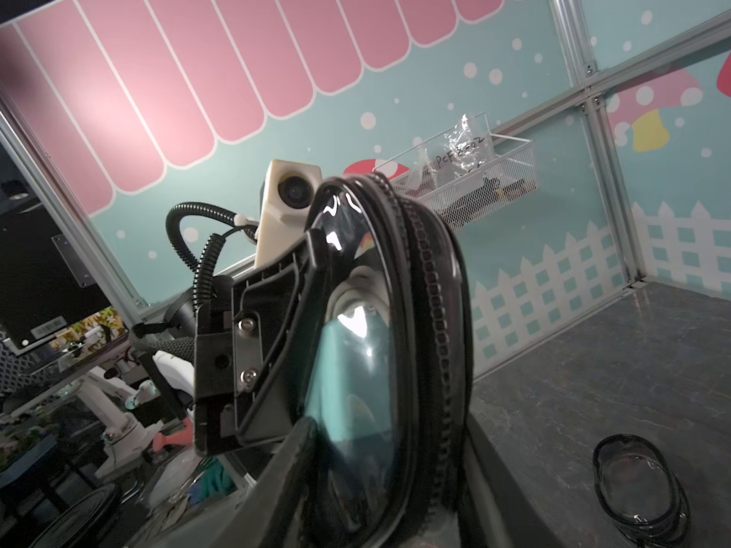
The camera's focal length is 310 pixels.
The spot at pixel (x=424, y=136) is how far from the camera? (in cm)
62.8
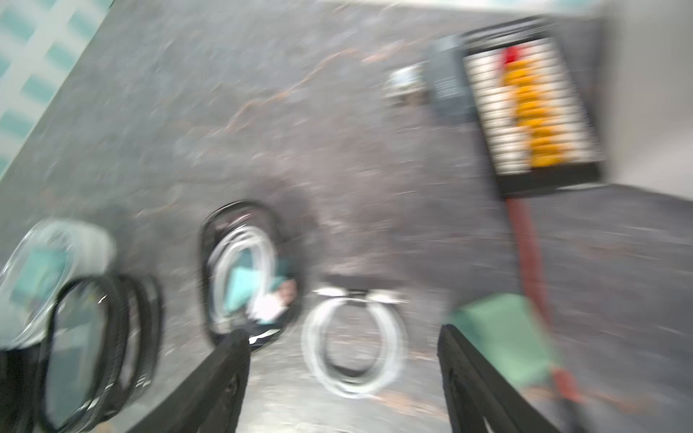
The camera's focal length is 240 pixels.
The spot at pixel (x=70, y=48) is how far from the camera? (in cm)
39.4
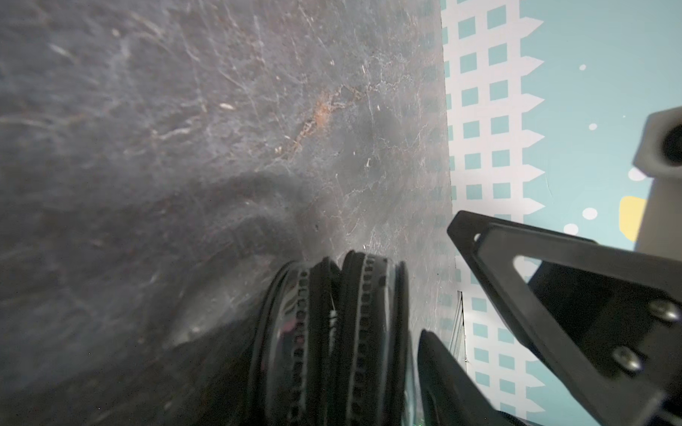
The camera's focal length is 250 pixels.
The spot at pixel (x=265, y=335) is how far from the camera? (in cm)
7.7
